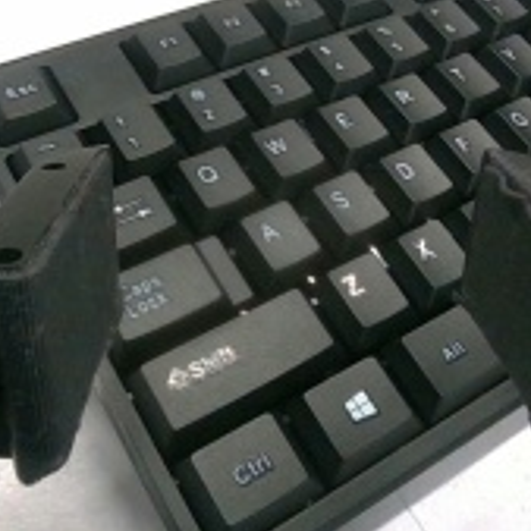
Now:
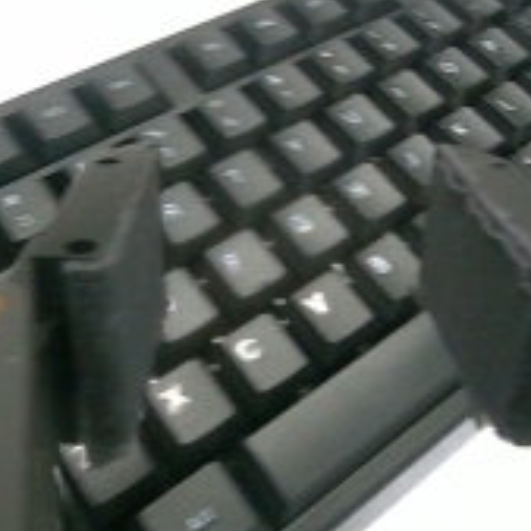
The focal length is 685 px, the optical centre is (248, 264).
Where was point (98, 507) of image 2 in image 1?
[366, 330]
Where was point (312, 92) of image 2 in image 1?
[521, 10]
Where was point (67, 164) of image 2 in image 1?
[309, 48]
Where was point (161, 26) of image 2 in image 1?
out of view
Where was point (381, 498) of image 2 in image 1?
out of view
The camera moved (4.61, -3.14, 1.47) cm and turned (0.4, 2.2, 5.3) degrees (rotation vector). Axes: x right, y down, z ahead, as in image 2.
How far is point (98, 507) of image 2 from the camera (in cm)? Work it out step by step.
Match in image 1: (366, 330)
Lens distortion: small
Without the rotation = (366, 330) rotated by (-0.4, -2.2, -5.3) degrees = (345, 324)
Parallax in x = 345 - 98 = 247 px
Pixels from centre = 345 - 248 = 97 px
Depth = (focal length × move right - pixels from centre × move ahead) / parallax = (685 × 4.61 - 97 × 1.47) / 247 = (3157.85 - 142.59) / 247 = 3015.26 / 247 = 12.2 cm
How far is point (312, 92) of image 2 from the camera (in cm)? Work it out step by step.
Match in image 1: (521, 10)
Lens distortion: small
Without the rotation = (521, 10) rotated by (-0.4, -2.2, -5.3) degrees = (466, -4)
Parallax in x = 466 - 312 = 154 px
Pixels from centre = 466 - 248 = 218 px
Depth = (focal length × move right - pixels from centre × move ahead) / parallax = (685 × 4.61 - 218 × 1.47) / 154 = (3157.85 - 320.46) / 154 = 2837.39 / 154 = 18.4 cm
